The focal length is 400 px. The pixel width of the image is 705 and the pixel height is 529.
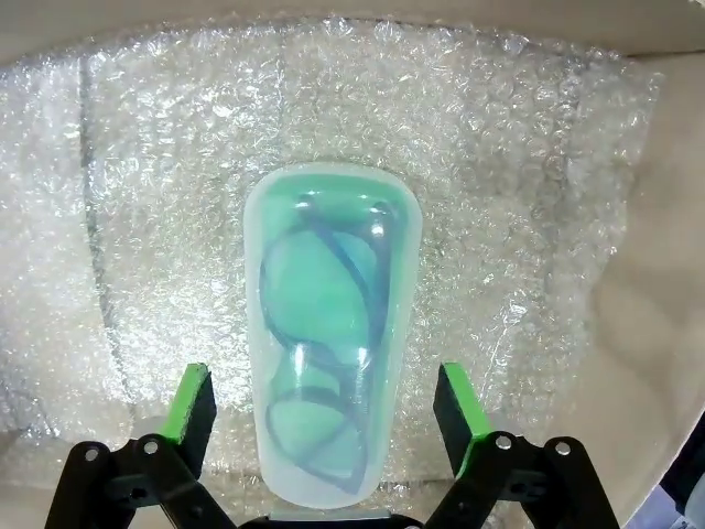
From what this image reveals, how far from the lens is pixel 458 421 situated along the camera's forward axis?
0.353 ft

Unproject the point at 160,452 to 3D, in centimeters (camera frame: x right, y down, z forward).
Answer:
(-4.9, 4.5, 8.5)

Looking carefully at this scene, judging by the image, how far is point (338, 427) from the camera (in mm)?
163

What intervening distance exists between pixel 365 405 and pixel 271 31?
5.98 inches

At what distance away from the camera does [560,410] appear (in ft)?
0.490

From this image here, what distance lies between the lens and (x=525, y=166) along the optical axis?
5.61 inches

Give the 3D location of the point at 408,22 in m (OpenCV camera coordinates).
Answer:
(0.020, -0.093, 0.127)

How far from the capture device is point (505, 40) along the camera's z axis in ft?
0.414

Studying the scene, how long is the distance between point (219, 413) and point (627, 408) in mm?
190

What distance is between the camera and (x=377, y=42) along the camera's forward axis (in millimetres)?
130

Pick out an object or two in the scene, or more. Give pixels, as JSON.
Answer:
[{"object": "mint-green glasses case", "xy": [332, 332]}]

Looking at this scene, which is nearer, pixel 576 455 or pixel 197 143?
pixel 576 455

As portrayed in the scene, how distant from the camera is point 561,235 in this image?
0.143 meters

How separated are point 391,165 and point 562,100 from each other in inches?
2.91

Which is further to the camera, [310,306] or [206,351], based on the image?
[206,351]

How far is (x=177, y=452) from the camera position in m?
0.092

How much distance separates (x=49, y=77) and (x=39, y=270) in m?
0.097

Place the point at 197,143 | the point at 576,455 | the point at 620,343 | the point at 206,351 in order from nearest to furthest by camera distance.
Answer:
the point at 576,455 → the point at 620,343 → the point at 197,143 → the point at 206,351
